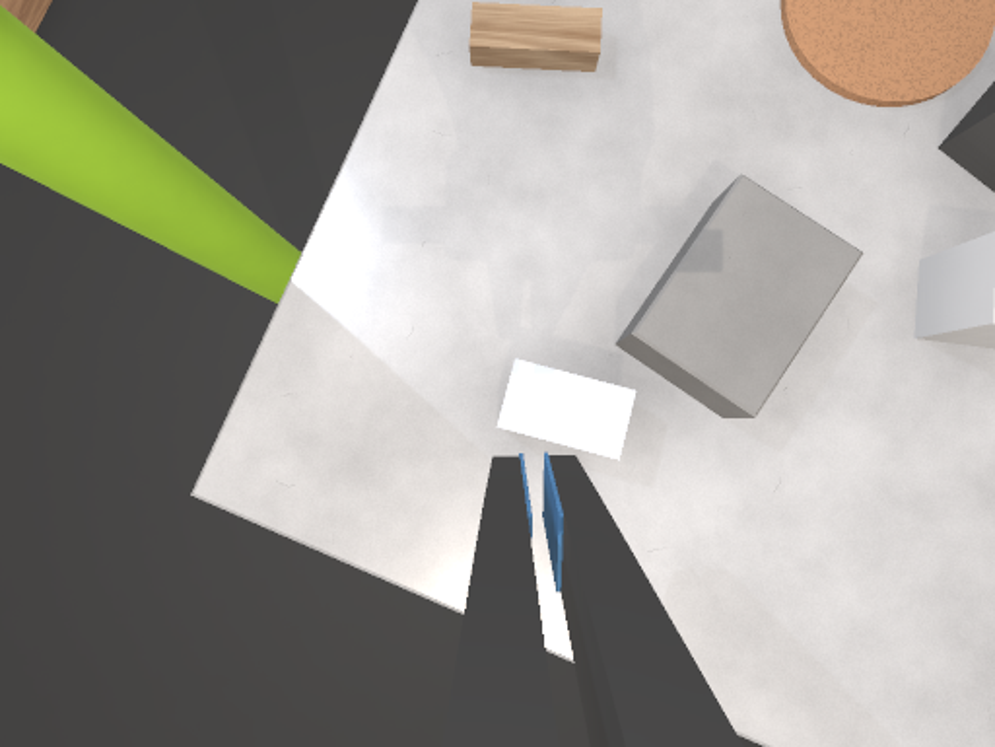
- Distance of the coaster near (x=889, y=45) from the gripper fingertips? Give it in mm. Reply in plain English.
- roughly 255 mm
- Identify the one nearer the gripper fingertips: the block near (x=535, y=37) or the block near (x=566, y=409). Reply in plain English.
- It's the block near (x=566, y=409) that's closer.
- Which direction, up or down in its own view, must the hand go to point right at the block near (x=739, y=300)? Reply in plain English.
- Go up to aim at the block near (x=739, y=300).
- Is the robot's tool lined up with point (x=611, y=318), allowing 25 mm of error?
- no
